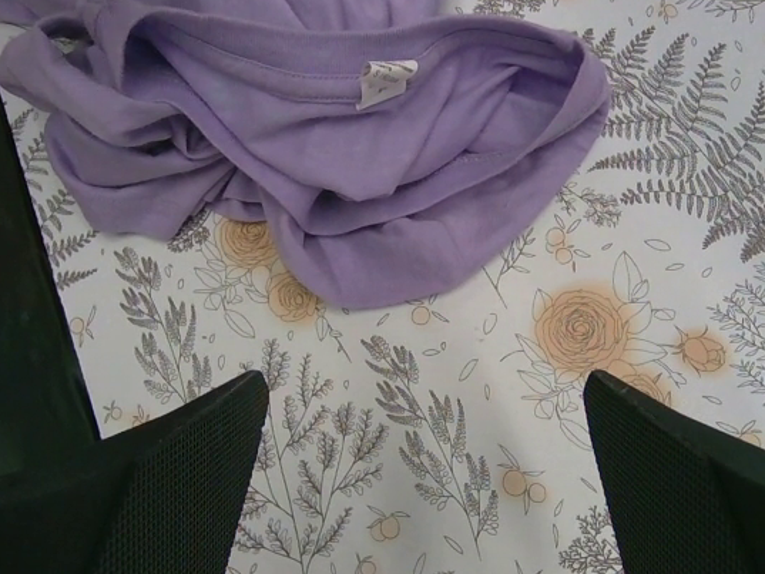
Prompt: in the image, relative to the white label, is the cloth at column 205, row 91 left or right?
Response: left

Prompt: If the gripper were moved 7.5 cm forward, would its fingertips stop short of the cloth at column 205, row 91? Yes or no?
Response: yes

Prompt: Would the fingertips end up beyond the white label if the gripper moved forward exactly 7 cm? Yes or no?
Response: no

